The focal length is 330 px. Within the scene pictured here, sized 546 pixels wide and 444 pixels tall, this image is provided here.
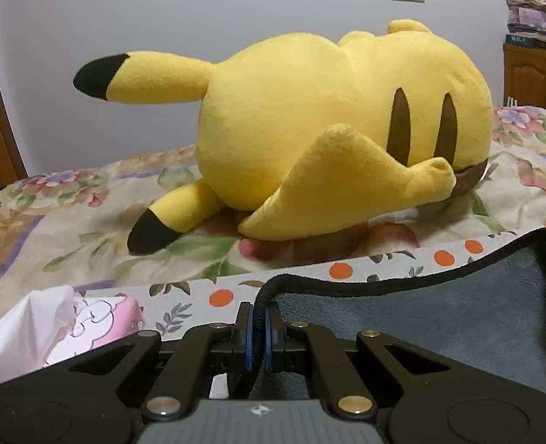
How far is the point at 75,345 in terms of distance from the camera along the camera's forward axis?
0.15 meters

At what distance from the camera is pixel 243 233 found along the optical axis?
36.9 centimetres

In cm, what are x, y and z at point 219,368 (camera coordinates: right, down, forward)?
(-1.6, 4.6, 9.3)

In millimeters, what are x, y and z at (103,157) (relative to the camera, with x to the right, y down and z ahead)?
(-811, -317, 1394)

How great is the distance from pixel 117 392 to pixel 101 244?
1.329ft

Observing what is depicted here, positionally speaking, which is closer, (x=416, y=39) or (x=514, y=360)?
(x=514, y=360)

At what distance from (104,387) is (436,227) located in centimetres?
39.4

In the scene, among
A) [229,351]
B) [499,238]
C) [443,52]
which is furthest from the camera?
[443,52]

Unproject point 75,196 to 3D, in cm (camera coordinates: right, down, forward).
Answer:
(-37.3, -5.2, 53.4)

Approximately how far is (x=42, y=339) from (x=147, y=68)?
0.937ft

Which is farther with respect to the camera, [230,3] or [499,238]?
[230,3]

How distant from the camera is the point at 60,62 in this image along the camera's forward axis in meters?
1.13

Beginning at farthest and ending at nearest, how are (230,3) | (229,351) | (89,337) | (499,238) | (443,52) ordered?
1. (230,3)
2. (443,52)
3. (499,238)
4. (89,337)
5. (229,351)

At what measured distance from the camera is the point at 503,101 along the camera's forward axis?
138.8 cm

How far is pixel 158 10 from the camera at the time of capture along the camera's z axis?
1.09 metres

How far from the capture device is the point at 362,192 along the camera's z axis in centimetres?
27.5

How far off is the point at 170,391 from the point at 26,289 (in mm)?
391

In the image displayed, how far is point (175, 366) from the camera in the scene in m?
0.07

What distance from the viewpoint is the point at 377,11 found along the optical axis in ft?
3.83

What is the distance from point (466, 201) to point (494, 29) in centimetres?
155.2

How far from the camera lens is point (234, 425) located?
5.3 cm

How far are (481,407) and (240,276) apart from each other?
0.25 metres

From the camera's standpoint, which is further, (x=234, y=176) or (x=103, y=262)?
(x=103, y=262)
